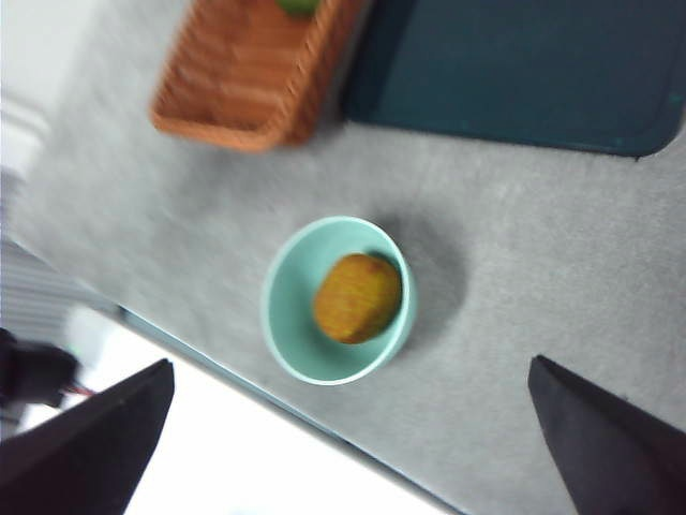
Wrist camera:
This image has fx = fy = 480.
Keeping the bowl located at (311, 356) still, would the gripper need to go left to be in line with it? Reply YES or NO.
YES.
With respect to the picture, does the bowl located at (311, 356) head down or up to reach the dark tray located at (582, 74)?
up
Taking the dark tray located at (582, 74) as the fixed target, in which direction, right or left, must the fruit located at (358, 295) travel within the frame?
right
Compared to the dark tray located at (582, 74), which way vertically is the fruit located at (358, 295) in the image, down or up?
down
